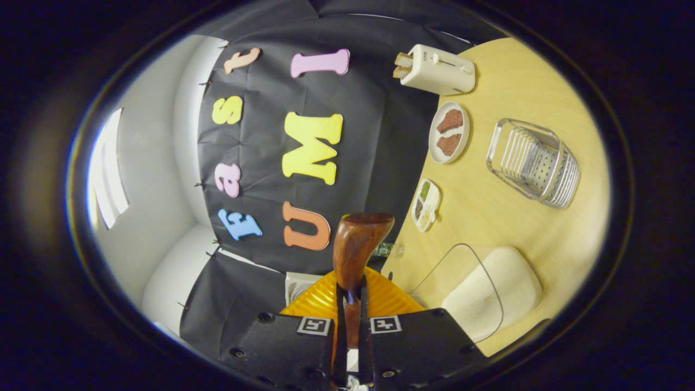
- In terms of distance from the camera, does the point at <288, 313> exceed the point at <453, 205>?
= No
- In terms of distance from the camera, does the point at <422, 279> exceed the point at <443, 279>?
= Yes
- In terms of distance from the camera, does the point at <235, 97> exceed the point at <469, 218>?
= Yes
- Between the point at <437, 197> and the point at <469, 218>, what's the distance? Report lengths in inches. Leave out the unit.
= 6.4
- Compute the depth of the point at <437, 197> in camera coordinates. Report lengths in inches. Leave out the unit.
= 18.4
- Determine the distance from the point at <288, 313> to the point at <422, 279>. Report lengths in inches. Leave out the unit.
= 19.4
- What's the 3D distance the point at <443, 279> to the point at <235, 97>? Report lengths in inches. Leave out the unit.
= 51.7
